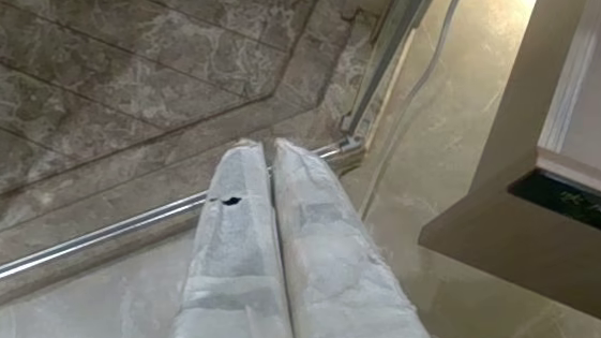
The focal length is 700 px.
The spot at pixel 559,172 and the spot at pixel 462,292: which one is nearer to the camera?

the spot at pixel 559,172

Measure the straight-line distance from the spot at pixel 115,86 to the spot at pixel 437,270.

about 40.3 cm

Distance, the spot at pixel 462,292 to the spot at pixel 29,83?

about 52.5 cm

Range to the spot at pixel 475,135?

about 83.5 cm

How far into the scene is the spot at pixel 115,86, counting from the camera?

about 76.3 cm

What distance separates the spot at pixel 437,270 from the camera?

about 76.4 cm

